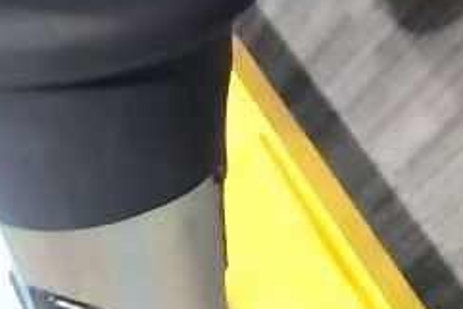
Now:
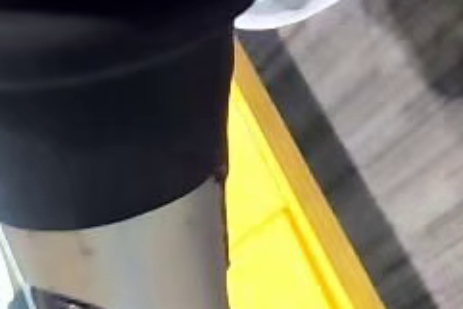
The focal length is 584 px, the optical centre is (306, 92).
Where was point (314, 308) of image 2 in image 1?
[296, 224]
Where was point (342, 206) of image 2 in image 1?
[329, 151]
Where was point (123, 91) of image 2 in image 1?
on the gripper
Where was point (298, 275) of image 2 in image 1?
[279, 195]
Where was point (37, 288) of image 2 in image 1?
on the gripper
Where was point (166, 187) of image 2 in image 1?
on the gripper
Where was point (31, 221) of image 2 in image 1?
on the gripper
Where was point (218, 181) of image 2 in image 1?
on the gripper
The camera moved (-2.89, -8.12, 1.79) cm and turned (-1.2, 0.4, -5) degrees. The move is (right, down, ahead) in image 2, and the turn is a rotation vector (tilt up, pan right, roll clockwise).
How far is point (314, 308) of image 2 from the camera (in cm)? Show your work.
Match in image 1: (296, 224)
Lens distortion: small
With the camera's turn undone = (296, 224) rotated by (1.2, -0.4, 5) degrees = (281, 210)
Shift in y = 210 - 308 = -98 px
Pixels from centre = 210 - 92 = 118 px
Depth = (focal length * move down - pixels from centre * move ahead) / shift = (584 * (-8.12) - 118 * 1.79) / (-98) = (-4742.08 - 211.22) / (-98) = -4953.3 / (-98) = 50.5 cm
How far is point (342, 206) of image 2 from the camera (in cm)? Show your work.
Match in image 1: (329, 151)
Lens distortion: small
With the camera's turn undone = (329, 151) rotated by (1.2, -0.4, 5) degrees = (320, 140)
Shift in y = 140 - 206 = -66 px
Pixels from centre = 140 - 92 = 48 px
Depth = (focal length * move down - pixels from centre * move ahead) / shift = (584 * (-8.12) - 48 * 1.79) / (-66) = (-4742.08 - 85.92) / (-66) = -4828 / (-66) = 73.2 cm
